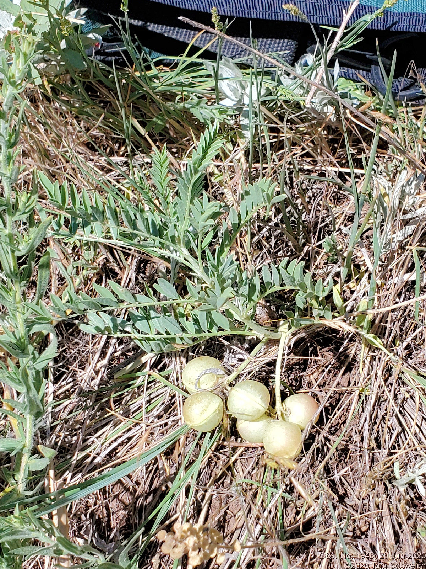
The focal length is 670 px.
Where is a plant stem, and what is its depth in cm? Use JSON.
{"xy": [278, 370], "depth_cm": 32.6}
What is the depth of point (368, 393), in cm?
34.9
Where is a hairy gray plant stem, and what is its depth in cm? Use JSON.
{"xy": [26, 453], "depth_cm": 29.5}
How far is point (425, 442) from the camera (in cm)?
34.2
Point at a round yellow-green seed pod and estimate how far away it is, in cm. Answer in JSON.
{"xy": [198, 369], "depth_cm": 33.5}
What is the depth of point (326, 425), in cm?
34.6
